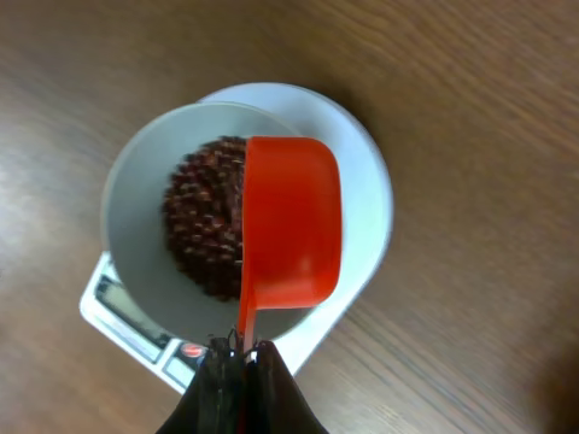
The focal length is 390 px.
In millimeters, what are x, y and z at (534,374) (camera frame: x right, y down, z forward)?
(151, 97, 256)

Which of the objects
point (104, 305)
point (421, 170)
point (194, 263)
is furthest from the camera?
point (104, 305)

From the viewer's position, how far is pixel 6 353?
313mm

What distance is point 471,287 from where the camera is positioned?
0.839ft

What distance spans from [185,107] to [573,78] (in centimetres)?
21.7

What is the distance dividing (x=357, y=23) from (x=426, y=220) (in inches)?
5.10

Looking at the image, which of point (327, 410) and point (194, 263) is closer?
point (194, 263)

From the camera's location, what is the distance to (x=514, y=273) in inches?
9.89

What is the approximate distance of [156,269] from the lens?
0.217m

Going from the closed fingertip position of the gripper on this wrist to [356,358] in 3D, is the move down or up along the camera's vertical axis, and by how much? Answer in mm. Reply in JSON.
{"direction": "down", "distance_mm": 61}

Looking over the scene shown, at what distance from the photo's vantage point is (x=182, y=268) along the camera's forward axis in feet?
0.751

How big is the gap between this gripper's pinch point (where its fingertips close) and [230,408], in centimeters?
2.6

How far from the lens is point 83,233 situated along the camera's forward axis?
11.39 inches

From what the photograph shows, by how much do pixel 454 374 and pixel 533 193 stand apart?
0.123 metres

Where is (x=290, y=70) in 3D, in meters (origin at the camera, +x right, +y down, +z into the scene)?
(0.000, -0.095, 0.255)

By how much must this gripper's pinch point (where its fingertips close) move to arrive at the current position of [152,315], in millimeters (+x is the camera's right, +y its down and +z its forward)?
(-61, 16, 102)

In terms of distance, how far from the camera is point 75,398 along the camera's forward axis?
308 mm

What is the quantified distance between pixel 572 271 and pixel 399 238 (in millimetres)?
99

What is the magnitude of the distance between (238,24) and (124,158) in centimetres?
13.1

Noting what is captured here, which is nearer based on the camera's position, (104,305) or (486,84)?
(486,84)

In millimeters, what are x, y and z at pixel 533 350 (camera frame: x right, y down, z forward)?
(149, 82, 255)

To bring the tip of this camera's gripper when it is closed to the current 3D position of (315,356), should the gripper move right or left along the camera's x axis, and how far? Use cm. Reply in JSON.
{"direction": "right", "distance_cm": 2.7}

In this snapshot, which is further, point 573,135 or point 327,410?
point 327,410

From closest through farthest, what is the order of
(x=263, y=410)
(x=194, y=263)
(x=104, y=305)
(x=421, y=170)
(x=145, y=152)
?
(x=263, y=410)
(x=145, y=152)
(x=194, y=263)
(x=421, y=170)
(x=104, y=305)

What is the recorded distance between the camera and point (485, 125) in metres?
0.244

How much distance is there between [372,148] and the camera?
0.223 m

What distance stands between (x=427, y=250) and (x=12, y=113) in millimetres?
323
